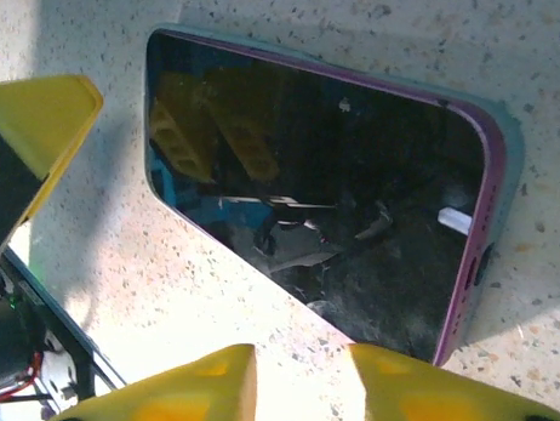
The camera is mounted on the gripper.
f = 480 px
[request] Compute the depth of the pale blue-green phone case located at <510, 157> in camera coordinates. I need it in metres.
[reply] ~0.103 m
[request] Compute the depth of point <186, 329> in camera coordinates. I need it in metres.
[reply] ~0.234 m
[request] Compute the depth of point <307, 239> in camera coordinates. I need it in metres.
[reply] ~0.146 m
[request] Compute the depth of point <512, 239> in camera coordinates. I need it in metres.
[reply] ~0.112 m
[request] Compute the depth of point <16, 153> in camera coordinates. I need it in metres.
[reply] ~0.152 m
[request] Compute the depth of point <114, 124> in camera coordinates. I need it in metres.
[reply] ~0.246 m
